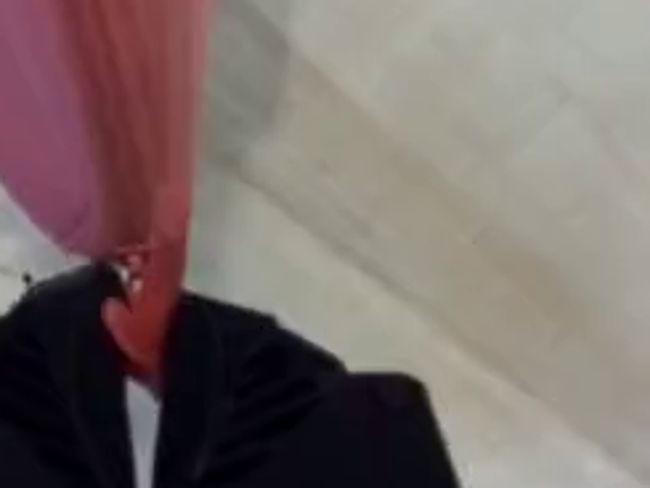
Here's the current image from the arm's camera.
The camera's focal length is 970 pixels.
Could you check if point <17, 407> is closer to the camera than 200 millimetres?
yep
I want to know how far point <579, 385> is from the camera. Spell it out.
four hundred forty-nine millimetres
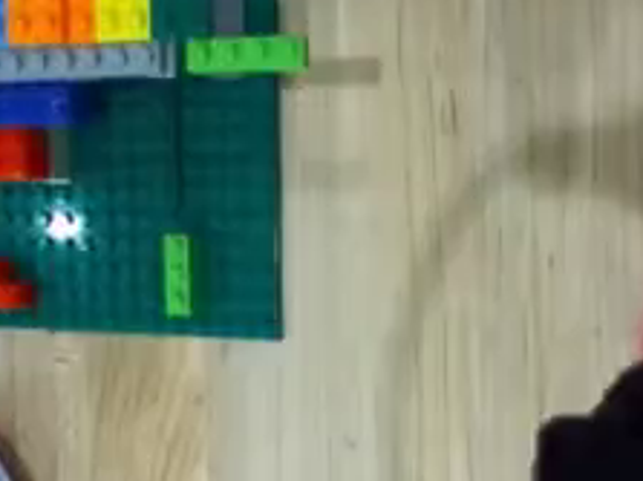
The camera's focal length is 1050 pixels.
Could you check if point <307, 142> is closer to the camera than 150 millimetres?
nope
I want to know how far the green plate located at <229, 171> is from the camera. Spell it out.
three hundred twenty-six millimetres
